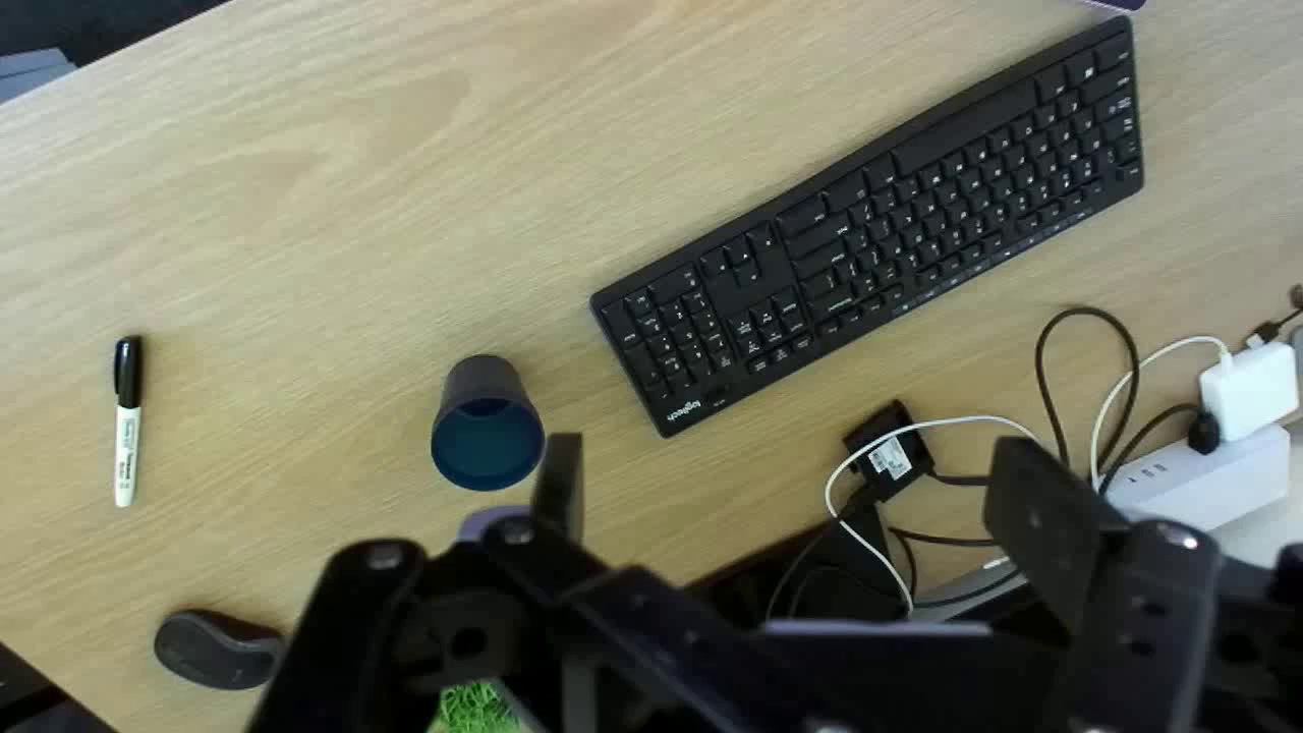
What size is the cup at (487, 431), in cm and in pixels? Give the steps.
Real size ≈ 10.0 cm
Edge pixels: (487, 354), (487, 491)
Apparent size = 491 - 354 = 137 px
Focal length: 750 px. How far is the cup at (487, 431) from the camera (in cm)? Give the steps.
Distance = focal length · real size / apparent size = 750 · 10.0 / 137 = 54.7 cm
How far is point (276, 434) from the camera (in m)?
0.551
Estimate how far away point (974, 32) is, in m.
0.539
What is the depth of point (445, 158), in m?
0.489
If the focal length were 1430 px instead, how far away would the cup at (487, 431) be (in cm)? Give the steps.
Distance = focal length · real size / apparent size = 1430 · 10.0 / 137 = 104.4 cm
